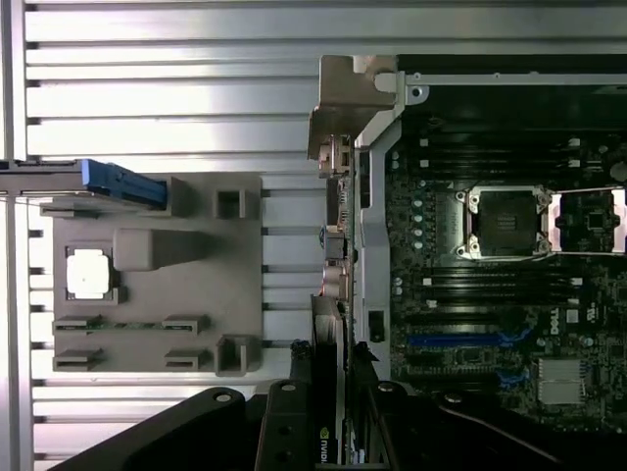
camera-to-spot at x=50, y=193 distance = 25.5 cm.
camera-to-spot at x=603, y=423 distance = 39.0 cm.
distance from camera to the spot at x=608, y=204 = 35.0 cm.
